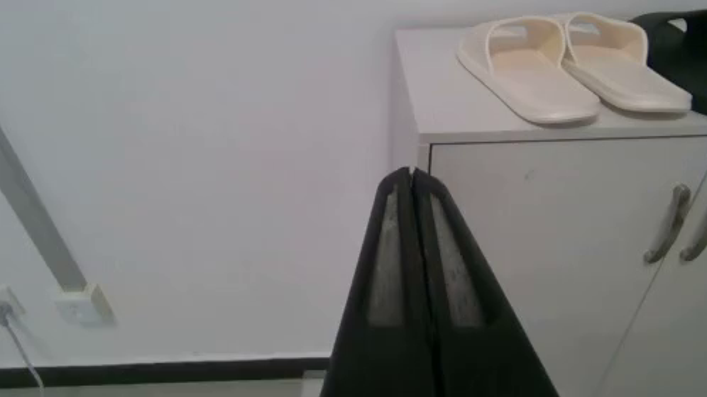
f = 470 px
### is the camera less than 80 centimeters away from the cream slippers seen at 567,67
Yes

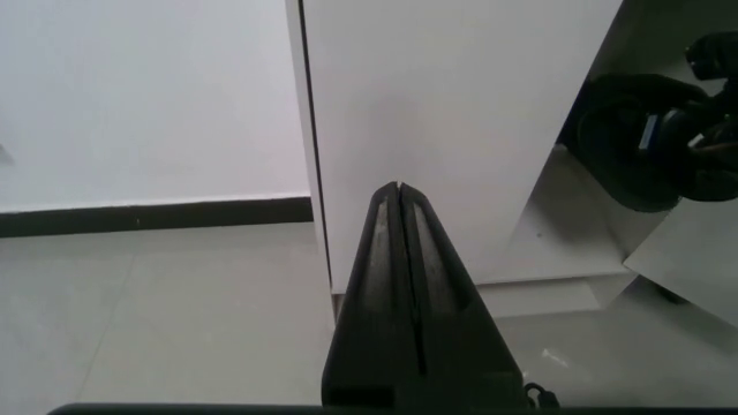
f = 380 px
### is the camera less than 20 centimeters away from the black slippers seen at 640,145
No

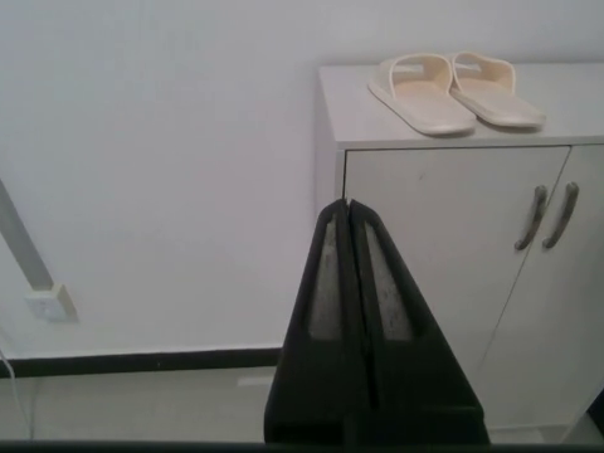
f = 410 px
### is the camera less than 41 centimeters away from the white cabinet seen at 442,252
No

